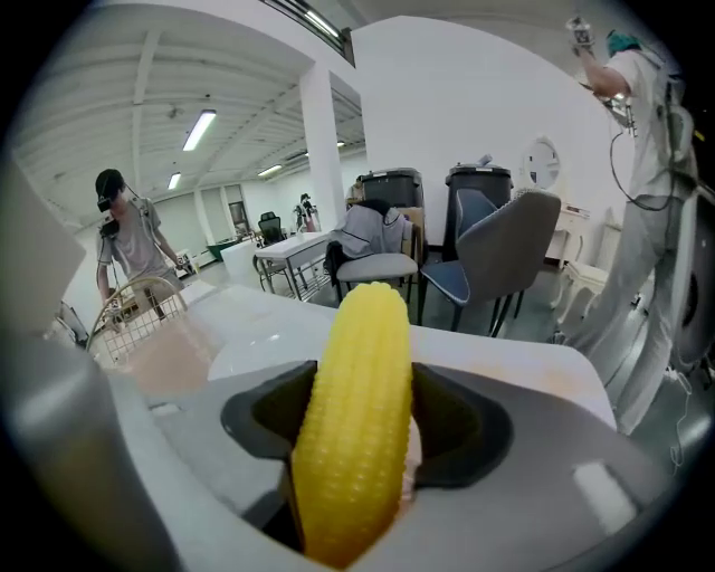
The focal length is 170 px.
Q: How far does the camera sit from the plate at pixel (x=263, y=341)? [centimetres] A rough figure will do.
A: It's roughly 20 cm from the lens.
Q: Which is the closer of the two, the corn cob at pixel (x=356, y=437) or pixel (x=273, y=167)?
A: the corn cob at pixel (x=356, y=437)
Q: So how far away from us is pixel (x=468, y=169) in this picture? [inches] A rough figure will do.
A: The camera is 42 in from pixel (x=468, y=169).
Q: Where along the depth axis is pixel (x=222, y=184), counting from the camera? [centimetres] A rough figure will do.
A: Its depth is about 412 cm.
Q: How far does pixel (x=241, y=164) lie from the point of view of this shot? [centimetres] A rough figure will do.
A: Approximately 370 cm.
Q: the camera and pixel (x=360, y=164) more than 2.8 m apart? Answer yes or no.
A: yes
